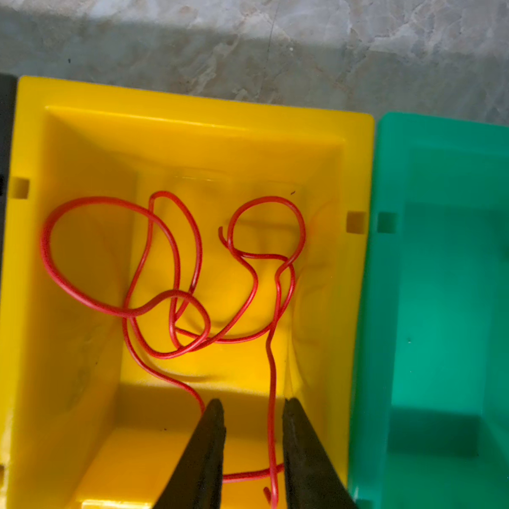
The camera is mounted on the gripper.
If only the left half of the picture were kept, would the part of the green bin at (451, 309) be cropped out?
Yes

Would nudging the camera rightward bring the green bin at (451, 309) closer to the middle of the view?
Yes

